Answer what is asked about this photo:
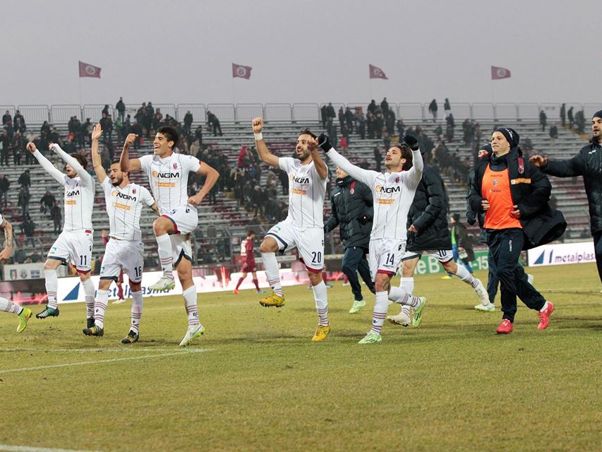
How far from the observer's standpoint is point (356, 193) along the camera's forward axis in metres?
16.2

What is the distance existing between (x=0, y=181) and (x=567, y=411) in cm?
3363

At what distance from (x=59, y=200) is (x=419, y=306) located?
2776cm

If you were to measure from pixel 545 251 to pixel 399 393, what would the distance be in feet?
113

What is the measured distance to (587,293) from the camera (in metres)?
19.2

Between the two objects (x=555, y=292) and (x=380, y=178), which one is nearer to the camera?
(x=380, y=178)

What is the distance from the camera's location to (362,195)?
16237 mm

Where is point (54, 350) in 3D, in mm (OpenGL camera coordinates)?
(-3266, -1652, -12156)

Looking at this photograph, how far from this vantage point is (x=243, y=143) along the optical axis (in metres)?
48.1

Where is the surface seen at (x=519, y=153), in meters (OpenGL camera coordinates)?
(2.74, 0.91, -11.62)

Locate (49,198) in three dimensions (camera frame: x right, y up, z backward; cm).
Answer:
(-1004, 111, -3654)

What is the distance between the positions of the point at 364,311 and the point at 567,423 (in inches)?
442

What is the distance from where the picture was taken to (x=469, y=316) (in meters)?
14.9

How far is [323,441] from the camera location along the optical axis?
18.5ft

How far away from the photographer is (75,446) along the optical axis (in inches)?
222

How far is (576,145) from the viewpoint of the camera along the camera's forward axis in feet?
184

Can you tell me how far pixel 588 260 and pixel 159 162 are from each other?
108ft

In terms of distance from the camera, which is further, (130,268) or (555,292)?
(555,292)

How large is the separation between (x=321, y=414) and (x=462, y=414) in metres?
0.98

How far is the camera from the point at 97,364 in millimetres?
10202

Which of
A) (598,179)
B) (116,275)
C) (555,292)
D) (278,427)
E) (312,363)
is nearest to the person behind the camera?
(278,427)

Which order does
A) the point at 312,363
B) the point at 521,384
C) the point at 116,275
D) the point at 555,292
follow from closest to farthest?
1. the point at 521,384
2. the point at 312,363
3. the point at 116,275
4. the point at 555,292

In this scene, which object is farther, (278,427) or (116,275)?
(116,275)
